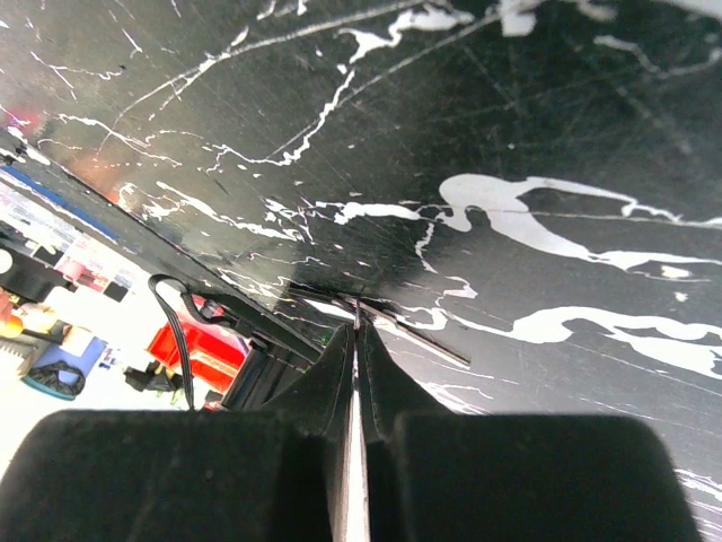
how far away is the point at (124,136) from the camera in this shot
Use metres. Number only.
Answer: 0.116
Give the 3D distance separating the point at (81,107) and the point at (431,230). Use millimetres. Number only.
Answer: 95
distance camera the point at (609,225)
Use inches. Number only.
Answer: 2.4
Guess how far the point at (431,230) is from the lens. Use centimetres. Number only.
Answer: 8.7
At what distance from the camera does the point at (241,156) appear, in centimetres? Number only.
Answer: 9.5
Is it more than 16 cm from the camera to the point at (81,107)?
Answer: nope
